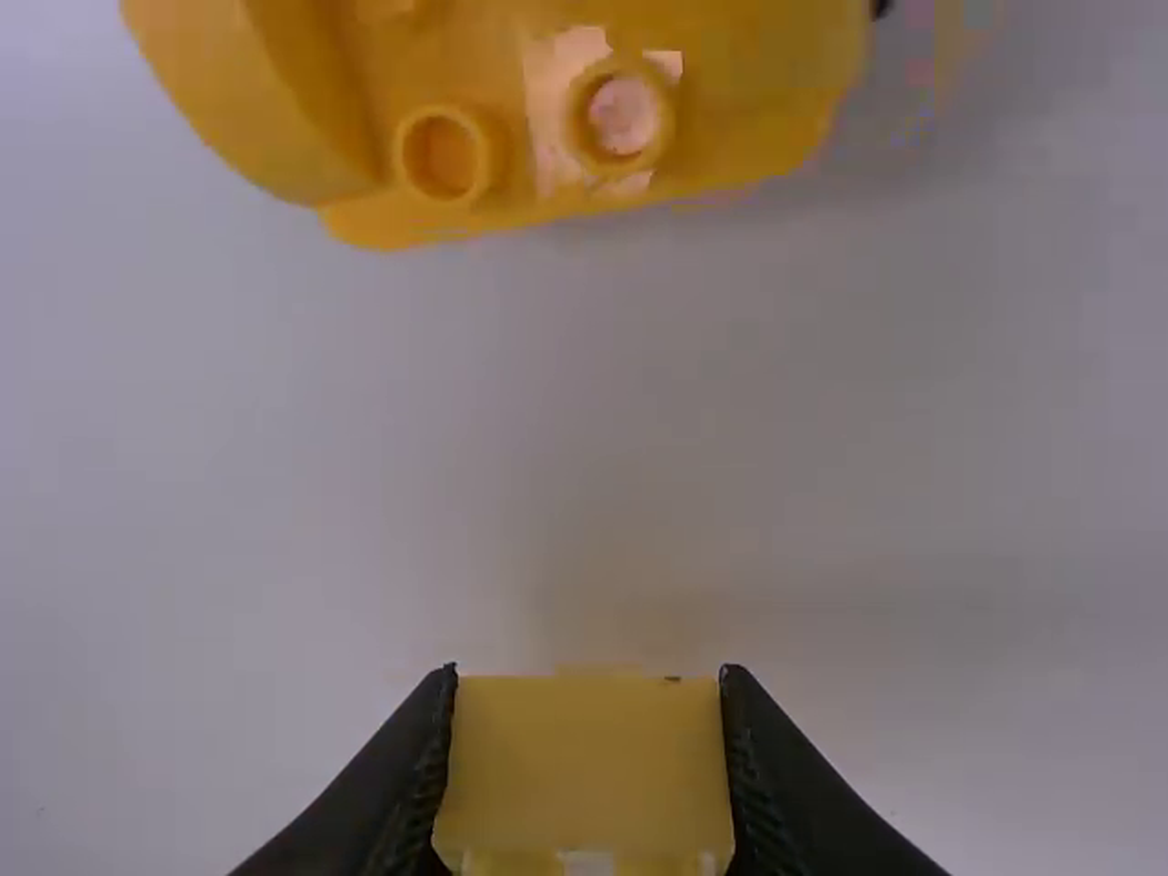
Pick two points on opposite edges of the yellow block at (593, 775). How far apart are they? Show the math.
Actual span ≈ 3.0 cm
Endpoints: (449, 775), (725, 775)
Span in pixels = 725 - 449 = 276 px
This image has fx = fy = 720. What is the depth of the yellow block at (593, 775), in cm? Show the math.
Distance = focal length * actual span / span in pixels = 720 * 3.0 / 276 = 7.8 cm
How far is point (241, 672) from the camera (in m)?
0.147
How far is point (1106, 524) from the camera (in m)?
0.090
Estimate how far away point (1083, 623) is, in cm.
9.8
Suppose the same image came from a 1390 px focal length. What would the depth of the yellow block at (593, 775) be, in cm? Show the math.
Distance = focal length * actual span / span in pixels = 1390 * 3.0 / 276 = 15.1 cm
